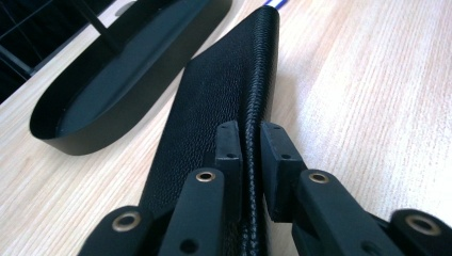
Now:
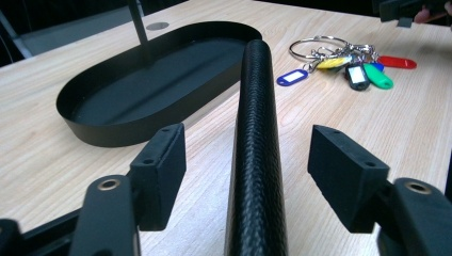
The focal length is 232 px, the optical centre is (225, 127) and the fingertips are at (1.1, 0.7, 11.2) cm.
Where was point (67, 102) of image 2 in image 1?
[44, 121]
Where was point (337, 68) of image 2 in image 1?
out of view
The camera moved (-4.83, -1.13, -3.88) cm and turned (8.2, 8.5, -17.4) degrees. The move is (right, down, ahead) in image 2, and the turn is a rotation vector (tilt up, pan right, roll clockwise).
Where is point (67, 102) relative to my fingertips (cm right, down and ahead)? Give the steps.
Match in image 1: (44, 121)
Lens distortion: small
Corrected for the turn = (44, 121) rotated by (-8.2, -8.5, 17.4) degrees = (-9, 89)
Disparity in x = -9 - 67 = -76 px
Pixels from centre = -9 - 225 = -234 px
Depth = (focal length * move right - pixels from centre * move ahead) / disparity = (232 * (-4.83) - (-234) * (-3.88)) / (-76) = (-1120.56 - 907.92) / (-76) = -2028.48 / (-76) = 26.7 cm
Right of the camera = (x - centre x) * depth / focal length = (67 - 225) * 26.7 / 232 = -18.2 cm
Down from the camera = (y - centre y) * depth / focal length = (102 - 127) * 26.7 / 232 = -2.9 cm
From the fingertips = (right, down, depth) - fingertips = (-18.2, -2.9, 26.7) - (1.1, 0.7, 11.2) = (-19.3, -3.6, 15.5) cm
Would closing now pinch that exact spot? no
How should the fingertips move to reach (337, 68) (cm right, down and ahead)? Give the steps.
Match in image 1: out of view, so can't triangulate
Depth: about 31.6 cm
Right of the camera: about 15.5 cm
Down from the camera: about -8.1 cm
From the fingertips = (right, down, depth) - fingertips = (15.5, -8.1, 31.6) - (1.1, 0.7, 11.2) = (14.4, -8.8, 20.4) cm
Would closing now pinch that exact spot? no
